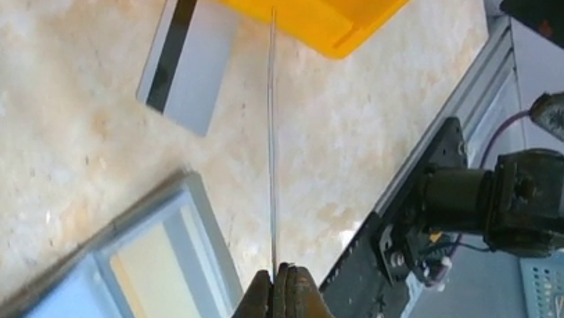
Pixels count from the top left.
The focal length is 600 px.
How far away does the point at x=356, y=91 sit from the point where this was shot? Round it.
48 centimeters.
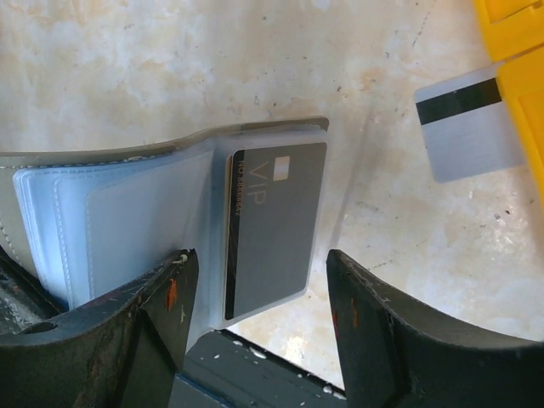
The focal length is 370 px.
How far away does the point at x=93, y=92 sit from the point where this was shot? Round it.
29 centimeters.
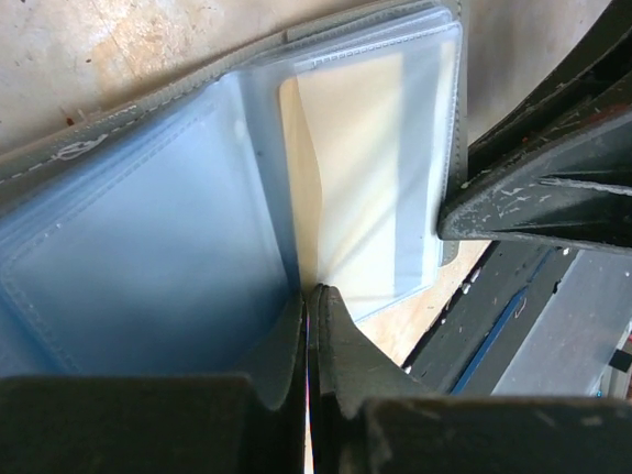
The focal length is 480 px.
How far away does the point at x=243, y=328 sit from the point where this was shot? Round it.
12 centimeters.
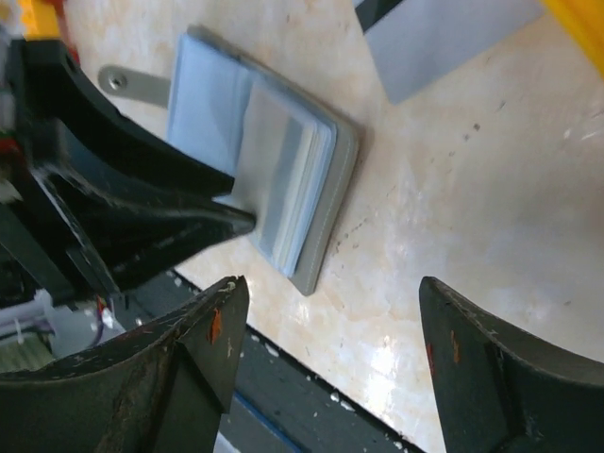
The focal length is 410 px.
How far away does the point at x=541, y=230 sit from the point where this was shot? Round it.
14 centimeters.
